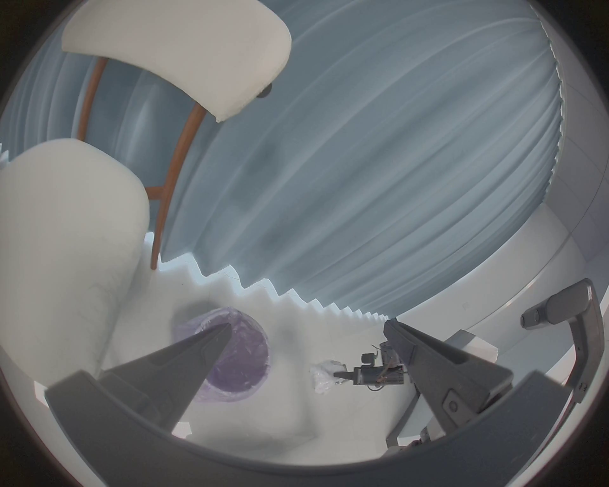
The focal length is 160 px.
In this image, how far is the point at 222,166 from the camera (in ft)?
1.196

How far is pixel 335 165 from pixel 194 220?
47.1cm

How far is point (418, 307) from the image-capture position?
1.691m

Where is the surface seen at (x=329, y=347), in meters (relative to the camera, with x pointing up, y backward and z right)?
(-0.662, -0.937, 0.161)

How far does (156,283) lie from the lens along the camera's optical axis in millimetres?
482

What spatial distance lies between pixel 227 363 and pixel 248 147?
2.209 feet

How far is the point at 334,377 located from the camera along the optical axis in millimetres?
460

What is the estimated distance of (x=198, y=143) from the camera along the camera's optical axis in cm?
27.0

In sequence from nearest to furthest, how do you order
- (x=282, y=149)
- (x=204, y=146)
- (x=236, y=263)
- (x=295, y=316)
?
1. (x=204, y=146)
2. (x=282, y=149)
3. (x=236, y=263)
4. (x=295, y=316)

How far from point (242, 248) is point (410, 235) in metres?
0.740

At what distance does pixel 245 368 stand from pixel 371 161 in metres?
0.747

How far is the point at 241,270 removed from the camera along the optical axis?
0.729 meters

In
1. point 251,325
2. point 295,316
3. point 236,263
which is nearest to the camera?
point 251,325

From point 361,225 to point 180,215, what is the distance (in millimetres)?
608

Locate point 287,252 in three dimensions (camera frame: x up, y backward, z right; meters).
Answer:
(-0.031, -0.608, -0.062)

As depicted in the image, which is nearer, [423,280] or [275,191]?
[275,191]

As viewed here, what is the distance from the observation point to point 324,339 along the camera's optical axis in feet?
3.145

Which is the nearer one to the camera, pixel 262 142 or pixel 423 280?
pixel 262 142

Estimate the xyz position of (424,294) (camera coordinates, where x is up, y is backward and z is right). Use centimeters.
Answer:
(-52.0, -142.7, 124.8)

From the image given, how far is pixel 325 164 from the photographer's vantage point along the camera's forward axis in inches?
17.33

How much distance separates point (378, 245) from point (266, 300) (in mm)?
627

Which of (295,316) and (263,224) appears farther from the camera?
(295,316)

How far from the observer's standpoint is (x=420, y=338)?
0.205ft
